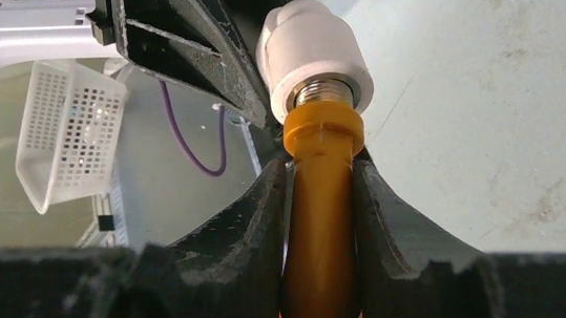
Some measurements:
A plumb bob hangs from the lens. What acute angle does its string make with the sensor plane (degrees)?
41

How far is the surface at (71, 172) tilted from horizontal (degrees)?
65

